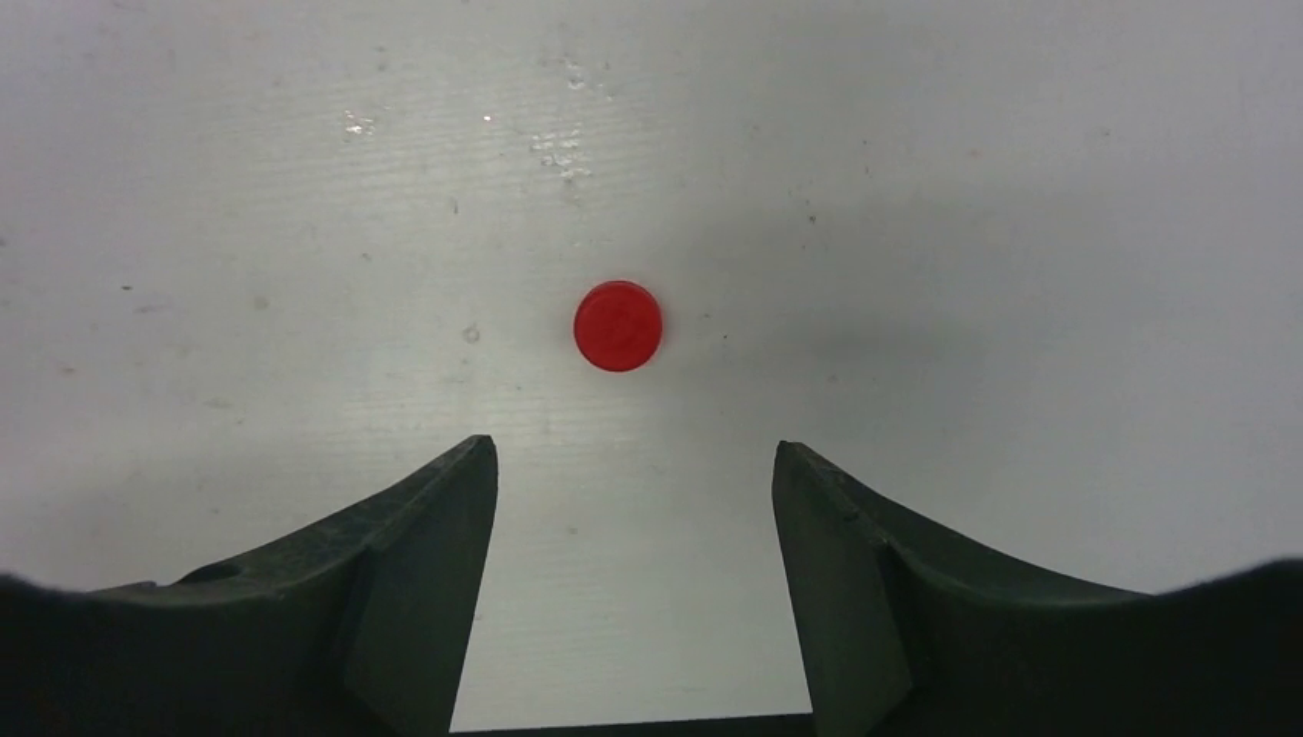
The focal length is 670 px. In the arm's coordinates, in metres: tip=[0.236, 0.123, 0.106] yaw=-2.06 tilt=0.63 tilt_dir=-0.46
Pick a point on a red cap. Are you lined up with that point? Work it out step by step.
Red cap: at (616, 315)
Going straight down, the gripper lands at: (642, 354)
Error right in the picture ≈ -0.010 m
Error up in the picture ≈ 0.014 m
Picture right, in the arm's axes = (cos(yaw), sin(yaw)) = (cos(-2.06), sin(-2.06)) = (-0.470, -0.883)
Picture up, in the arm's axes = (-sin(yaw), cos(yaw)) = (0.883, -0.470)
Move = error right × picture right + error up × picture up = -0.010 × (-0.470, -0.883) + 0.014 × (0.883, -0.470) = (0.017, 0.002) m
Goal = tip + move = (0.236, 0.123) + (0.017, 0.002) = (0.253, 0.125) m
Length of the move = √(0.017² + 0.002²) = 0.017 m
Lined up (within 0.02 m)? 0.017 < 0.02, so yes
